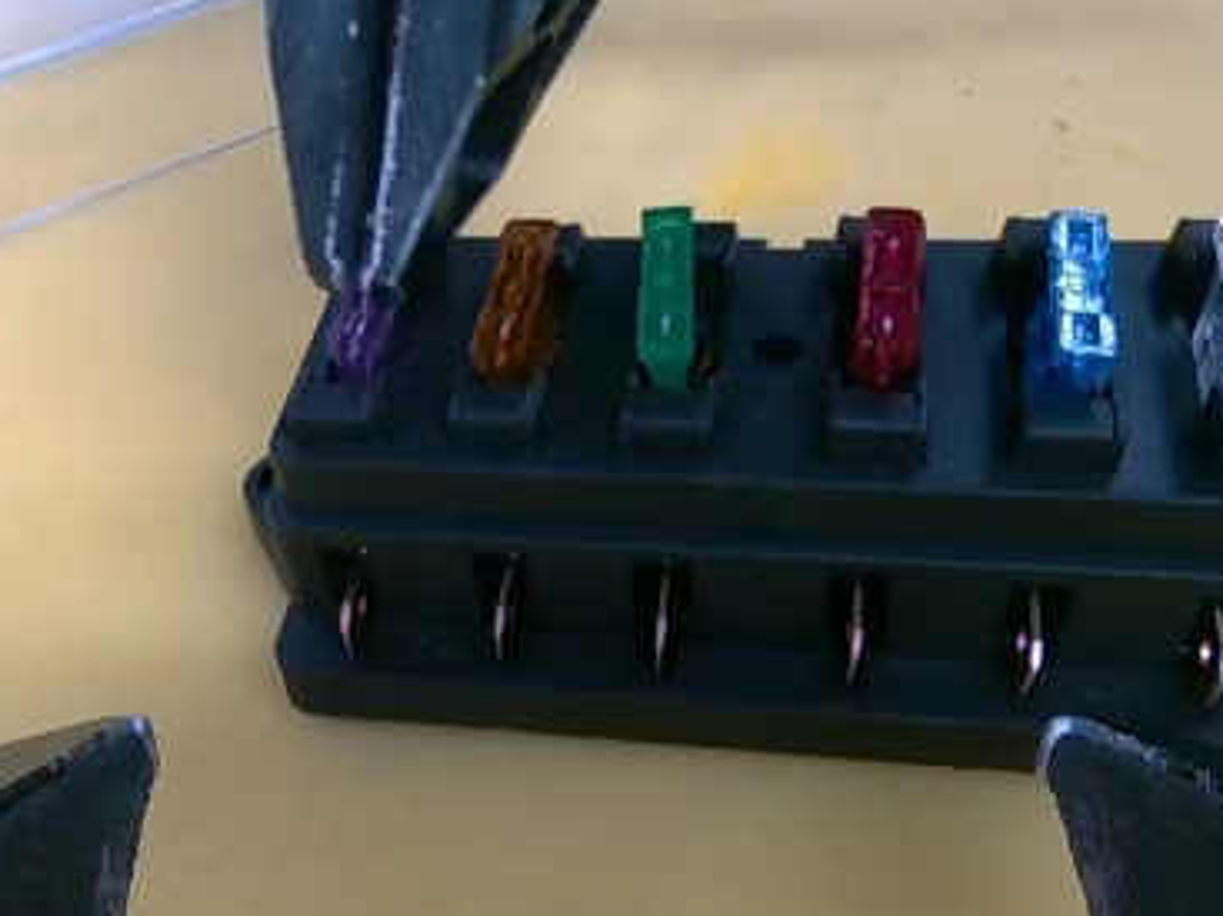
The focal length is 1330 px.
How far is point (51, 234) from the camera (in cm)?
18.4
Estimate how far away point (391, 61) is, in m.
0.11
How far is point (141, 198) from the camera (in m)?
0.19
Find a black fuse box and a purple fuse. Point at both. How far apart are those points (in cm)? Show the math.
Black fuse box: pixel (774, 551), depth ≈ 11.7 cm
Purple fuse: pixel (364, 318), depth ≈ 12.0 cm
Offset across the image ≈ 4.2 cm
Depth offset = 12.0 − 11.7 = 0.3 cm
Total distance = √(offset across the image² + depth offset²) = √(4.2² + 0.3²) = 4.2 cm
